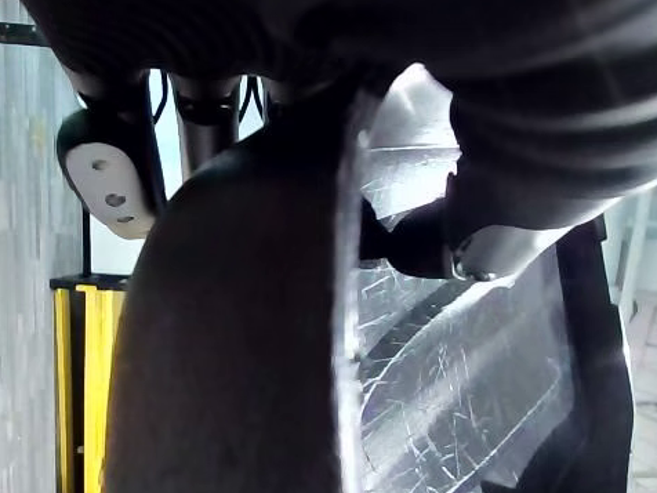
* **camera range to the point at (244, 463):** 5.4 centimetres
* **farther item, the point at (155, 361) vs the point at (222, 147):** The point at (222, 147)
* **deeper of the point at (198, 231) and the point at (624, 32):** The point at (198, 231)
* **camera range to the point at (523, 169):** 6.3 centimetres
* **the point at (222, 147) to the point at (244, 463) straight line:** 7.9 centimetres
